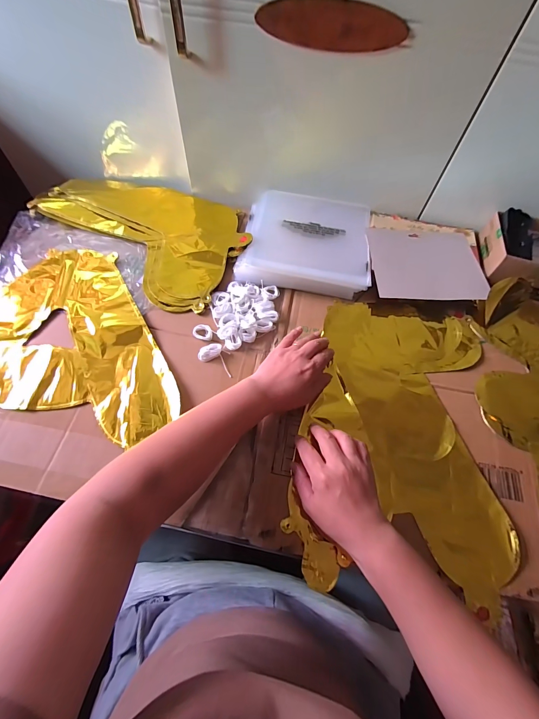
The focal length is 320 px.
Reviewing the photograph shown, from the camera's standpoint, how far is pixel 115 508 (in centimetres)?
25.8

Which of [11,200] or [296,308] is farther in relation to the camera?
[11,200]

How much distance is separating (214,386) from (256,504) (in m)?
0.164

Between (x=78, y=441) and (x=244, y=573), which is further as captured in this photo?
(x=244, y=573)

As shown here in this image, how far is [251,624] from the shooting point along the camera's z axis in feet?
1.281

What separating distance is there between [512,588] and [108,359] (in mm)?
589

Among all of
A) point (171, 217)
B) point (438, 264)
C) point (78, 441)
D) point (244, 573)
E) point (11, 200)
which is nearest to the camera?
point (78, 441)

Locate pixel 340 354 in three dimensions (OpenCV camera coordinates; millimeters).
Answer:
(110, -8, 490)

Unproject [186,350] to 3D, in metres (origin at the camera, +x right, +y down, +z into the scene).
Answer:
(-0.125, -0.014, 0.477)

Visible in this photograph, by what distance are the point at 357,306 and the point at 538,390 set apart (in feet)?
0.992

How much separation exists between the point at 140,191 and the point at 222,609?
75.4 cm

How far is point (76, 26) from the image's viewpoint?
60.8 cm

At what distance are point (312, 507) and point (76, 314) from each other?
44.4 centimetres

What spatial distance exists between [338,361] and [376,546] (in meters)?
0.247

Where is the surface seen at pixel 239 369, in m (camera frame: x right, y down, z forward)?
(-0.045, 0.015, 0.470)

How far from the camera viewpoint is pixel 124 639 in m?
0.446

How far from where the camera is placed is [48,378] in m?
0.440

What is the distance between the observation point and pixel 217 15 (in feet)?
1.392

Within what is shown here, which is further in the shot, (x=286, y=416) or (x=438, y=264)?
(x=438, y=264)

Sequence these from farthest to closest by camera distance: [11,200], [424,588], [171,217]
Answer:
1. [11,200]
2. [171,217]
3. [424,588]

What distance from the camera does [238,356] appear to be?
0.479m

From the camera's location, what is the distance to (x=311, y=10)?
16.07 inches

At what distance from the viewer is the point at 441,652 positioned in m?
0.287
